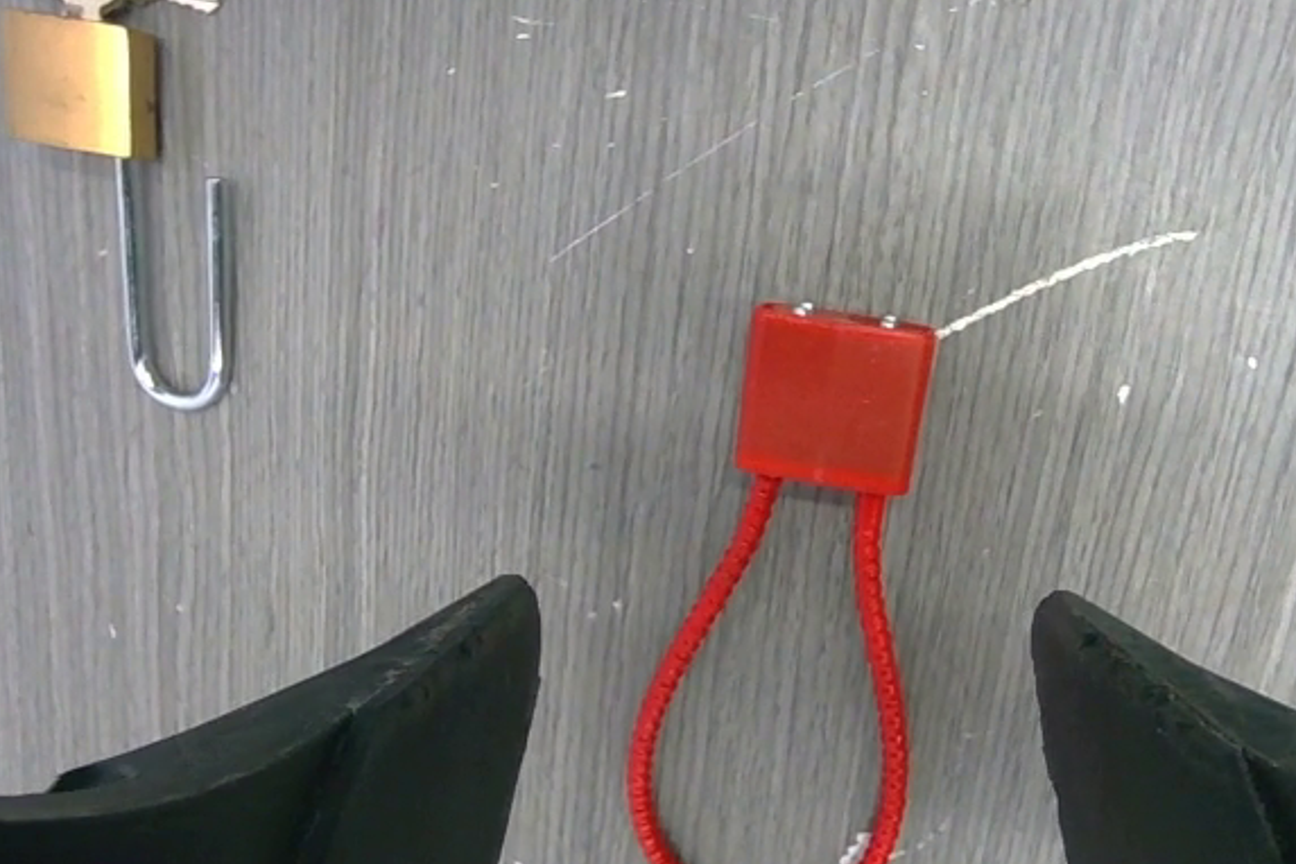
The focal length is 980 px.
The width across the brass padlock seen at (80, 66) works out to 3.0 centimeters.
